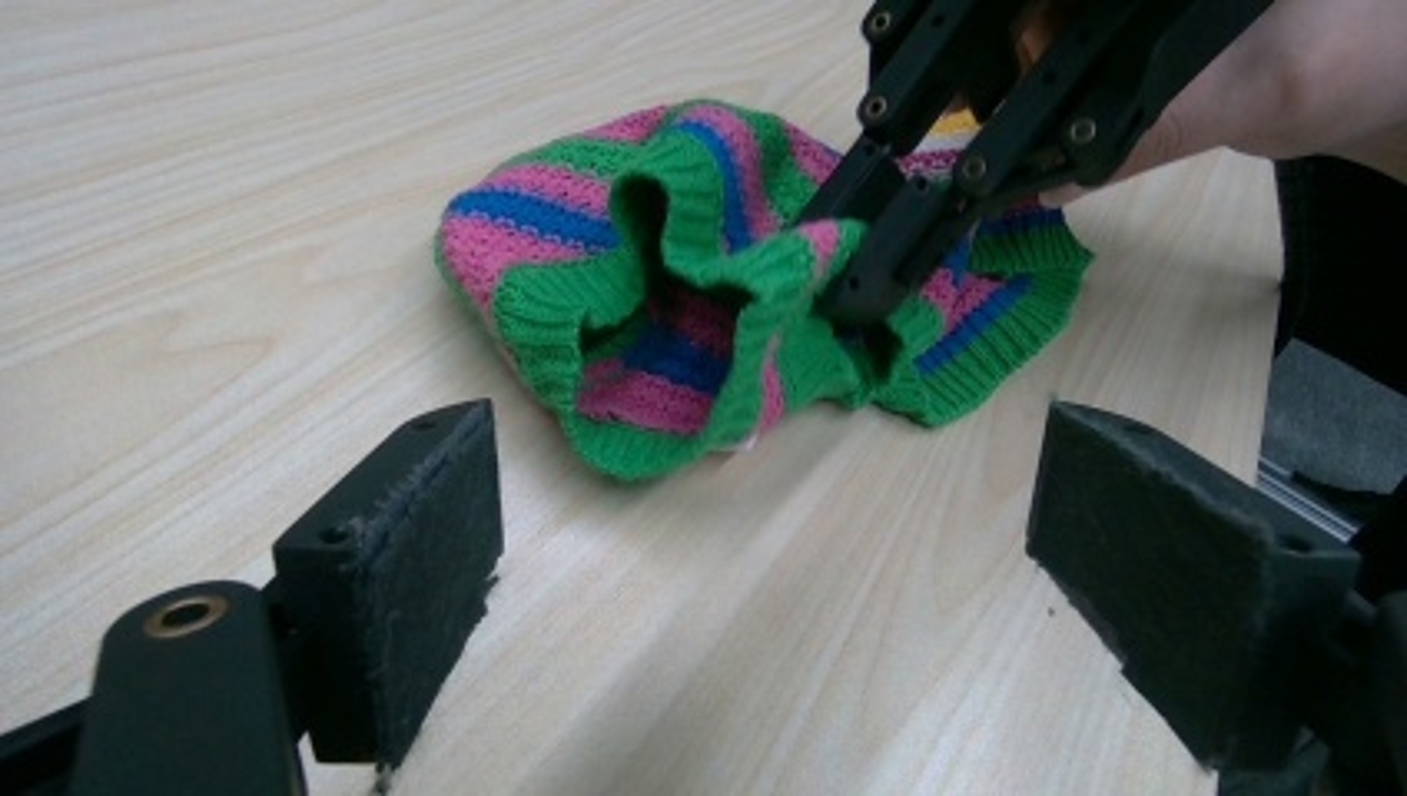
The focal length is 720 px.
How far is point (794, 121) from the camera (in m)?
0.309
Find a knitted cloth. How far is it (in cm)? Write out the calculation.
Position in the image: (632, 263)
Edges: (735, 107), (791, 410)
Size in the image = sqrt((791 - 735)**2 + (410 - 107)**2) = 308 px
Actual size ~ 7.8 cm
Depth = focal length * actual size / size in the image = 720 * 7.8 / 308 = 18.2 cm
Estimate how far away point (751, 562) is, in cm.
17.0
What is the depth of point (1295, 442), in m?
1.208
